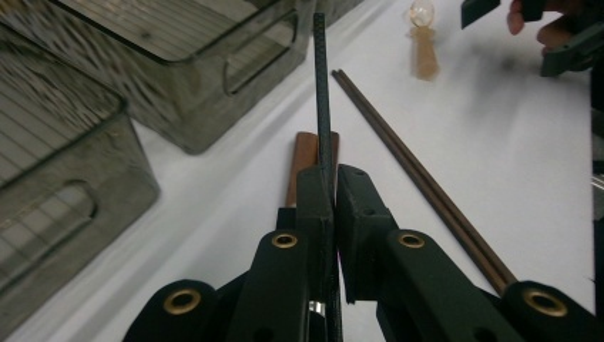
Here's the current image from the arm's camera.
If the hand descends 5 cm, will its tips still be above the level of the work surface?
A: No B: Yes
B
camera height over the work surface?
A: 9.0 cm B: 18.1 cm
B
